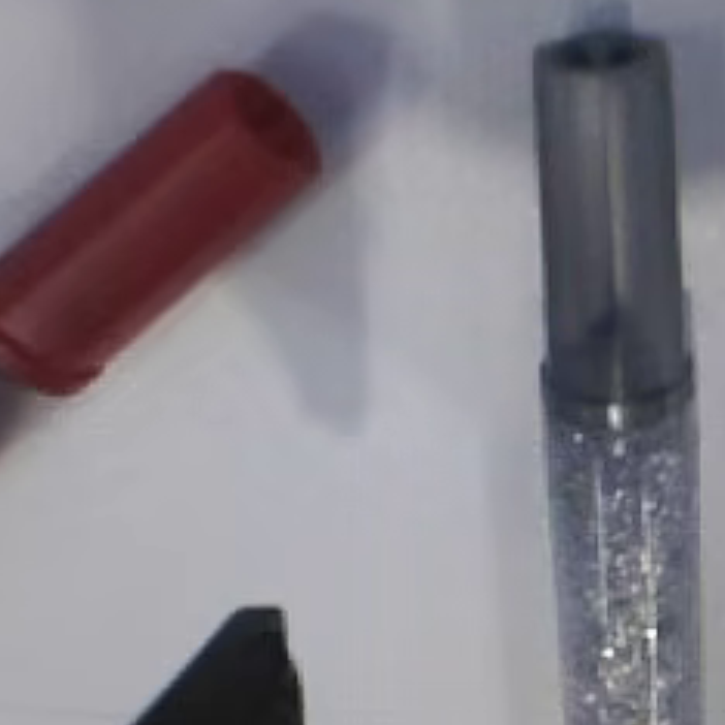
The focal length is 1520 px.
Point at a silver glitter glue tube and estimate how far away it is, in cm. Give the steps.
Position in the image: (618, 670)
Opposite edges: (557, 578), (699, 574)
Size in the image = sqrt((699 - 557)^2 + (578 - 574)^2) = 142 px
Real size: about 1.4 cm
Depth = focal length * real size / size in the image = 1520 * 1.4 / 142 = 15.0 cm
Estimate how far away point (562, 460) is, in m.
0.14
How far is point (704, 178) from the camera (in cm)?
13.4
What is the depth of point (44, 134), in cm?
13.5
